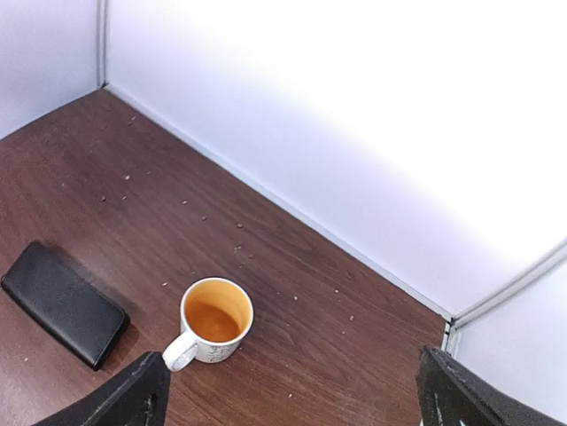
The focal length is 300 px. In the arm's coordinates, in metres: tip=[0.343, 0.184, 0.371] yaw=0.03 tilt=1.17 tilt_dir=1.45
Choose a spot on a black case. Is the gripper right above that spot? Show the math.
Black case: at (66, 305)
Spot straight below the gripper: (206, 414)
Gap right in the image ≈ -0.230 m
Gap up in the image ≈ 0.107 m
Image right, in the arm's axes = (cos(yaw), sin(yaw)) = (cos(0.03), sin(0.03)) = (1.000, 0.030)
Image up, in the arm's axes = (-sin(yaw), cos(yaw)) = (-0.030, 1.000)
Move = gap right × image right + gap up × image up = -0.230 × (1.000, 0.030) + 0.107 × (-0.030, 1.000) = (-0.233, 0.100) m
Target = tip + move = (0.343, 0.184) + (-0.233, 0.100) = (0.110, 0.284) m
Length of the move = √((-0.233)² + 0.100²) = 0.254 m
Lined up (within 0.02 m)? 0.254 ≥ 0.02, so no
